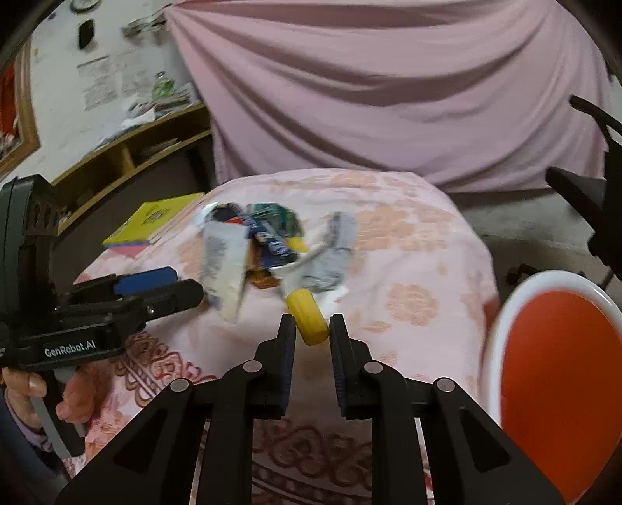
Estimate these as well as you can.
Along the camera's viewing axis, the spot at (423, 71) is 54.0 centimeters out.
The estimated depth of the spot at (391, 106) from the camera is 68.3 centimeters.
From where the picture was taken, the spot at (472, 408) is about 4.8 centimeters away.
